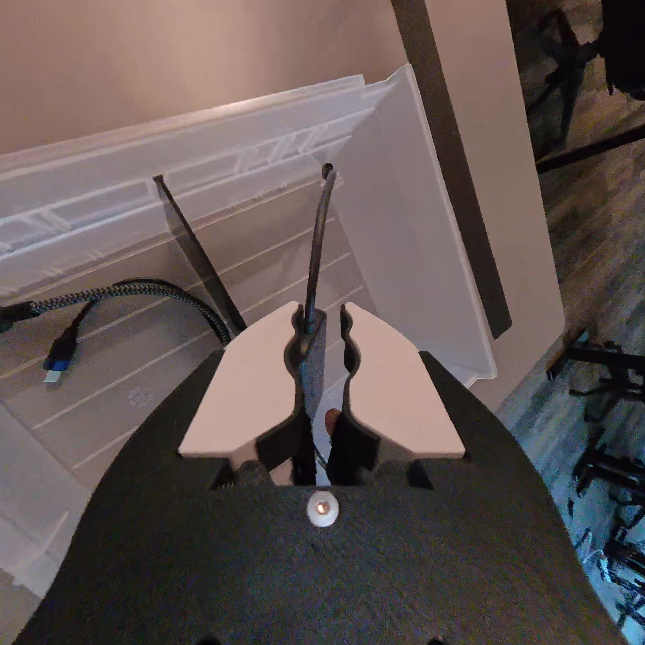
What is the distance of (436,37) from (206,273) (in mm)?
344

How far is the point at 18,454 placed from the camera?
154 mm

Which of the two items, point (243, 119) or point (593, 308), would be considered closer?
point (243, 119)

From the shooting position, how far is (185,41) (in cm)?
18.3

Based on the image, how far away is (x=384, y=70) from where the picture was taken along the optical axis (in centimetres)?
25.8

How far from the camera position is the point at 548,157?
5.334ft

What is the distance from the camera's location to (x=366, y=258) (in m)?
0.253

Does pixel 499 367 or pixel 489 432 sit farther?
pixel 499 367

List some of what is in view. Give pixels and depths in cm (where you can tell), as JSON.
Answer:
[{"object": "black divider", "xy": [199, 251]}, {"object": "slim dark grey hub", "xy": [312, 366]}, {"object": "blue plug", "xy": [57, 352], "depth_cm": 15.7}, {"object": "black braided USB cable", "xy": [157, 289]}, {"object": "black strip", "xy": [454, 174], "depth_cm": 31.3}]

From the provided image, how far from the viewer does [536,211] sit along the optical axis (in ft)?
1.304

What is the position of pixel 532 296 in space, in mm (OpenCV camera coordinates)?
(321, -40, 413)

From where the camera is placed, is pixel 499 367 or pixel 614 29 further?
pixel 614 29

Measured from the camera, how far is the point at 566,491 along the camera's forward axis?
2.100 m

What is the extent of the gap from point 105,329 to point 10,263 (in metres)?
0.057

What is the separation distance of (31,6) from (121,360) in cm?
20.3

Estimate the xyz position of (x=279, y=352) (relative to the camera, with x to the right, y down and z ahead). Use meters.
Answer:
(-0.015, 0.010, 0.093)

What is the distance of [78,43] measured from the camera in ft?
0.522

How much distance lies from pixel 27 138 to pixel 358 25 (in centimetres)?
27.1
